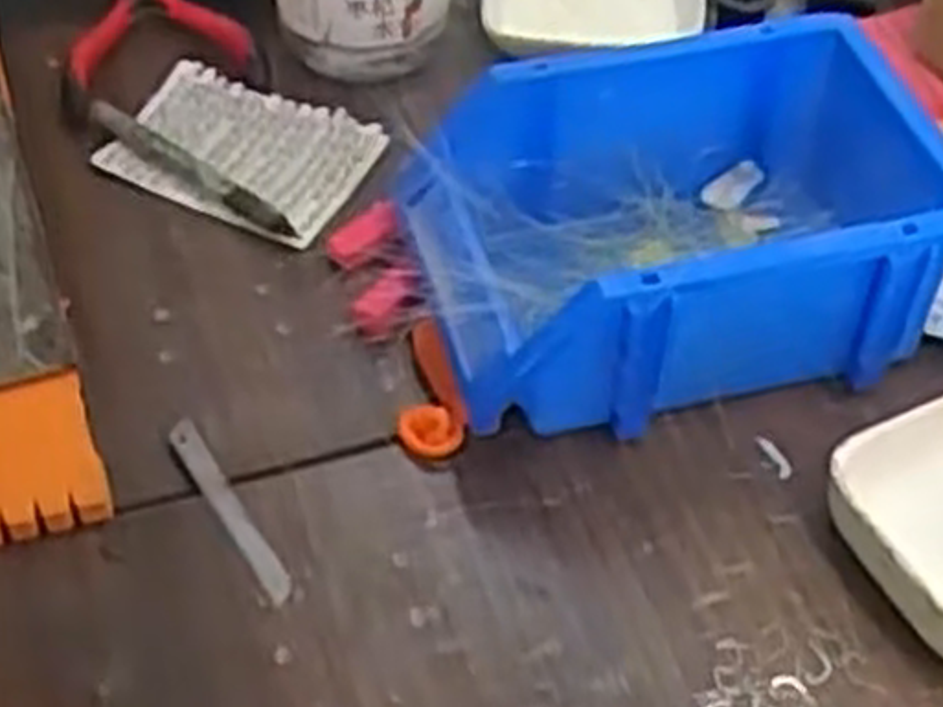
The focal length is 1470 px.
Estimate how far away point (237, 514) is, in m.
0.494
